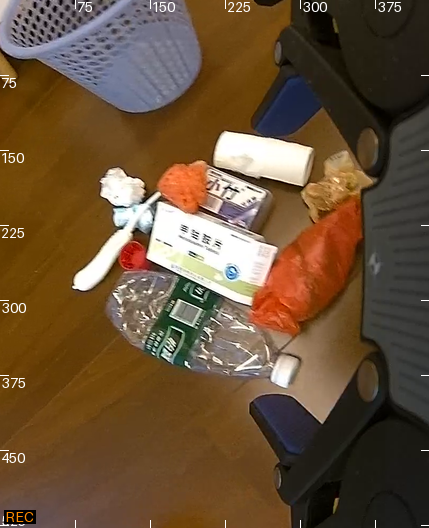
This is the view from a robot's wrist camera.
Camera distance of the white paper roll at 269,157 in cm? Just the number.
42.3
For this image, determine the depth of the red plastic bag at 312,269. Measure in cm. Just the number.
37.2
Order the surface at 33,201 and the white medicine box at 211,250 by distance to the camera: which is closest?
white medicine box at 211,250
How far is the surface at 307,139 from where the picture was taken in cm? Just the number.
43.7
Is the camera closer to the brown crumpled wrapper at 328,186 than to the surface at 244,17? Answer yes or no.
yes
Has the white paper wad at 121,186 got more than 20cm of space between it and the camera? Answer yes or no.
yes
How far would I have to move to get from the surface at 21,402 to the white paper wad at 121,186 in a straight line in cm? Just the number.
33.4
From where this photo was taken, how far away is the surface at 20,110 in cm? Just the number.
61.1
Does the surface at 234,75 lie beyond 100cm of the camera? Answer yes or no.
no
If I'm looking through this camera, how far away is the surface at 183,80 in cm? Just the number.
48.0
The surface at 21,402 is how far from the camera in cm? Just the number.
48.6
